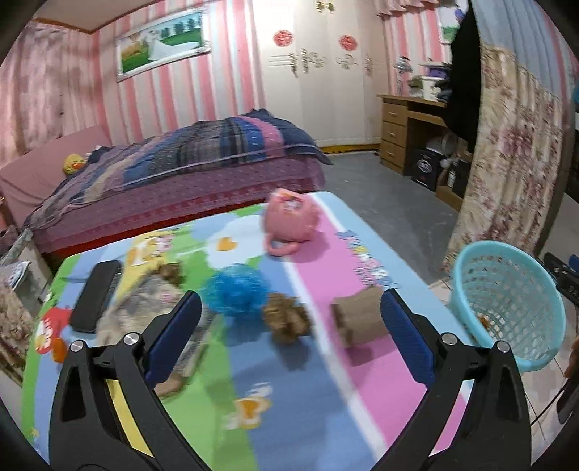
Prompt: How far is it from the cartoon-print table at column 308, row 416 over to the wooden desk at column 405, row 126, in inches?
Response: 82.3 in

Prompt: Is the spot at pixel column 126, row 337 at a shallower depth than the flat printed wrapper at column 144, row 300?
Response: yes

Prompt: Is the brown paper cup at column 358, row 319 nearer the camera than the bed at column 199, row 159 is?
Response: yes

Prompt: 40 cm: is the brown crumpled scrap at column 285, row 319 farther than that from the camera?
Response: no

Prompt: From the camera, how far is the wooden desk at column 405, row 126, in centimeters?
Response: 163.1 cm

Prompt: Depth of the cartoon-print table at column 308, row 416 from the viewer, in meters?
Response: 0.151 m

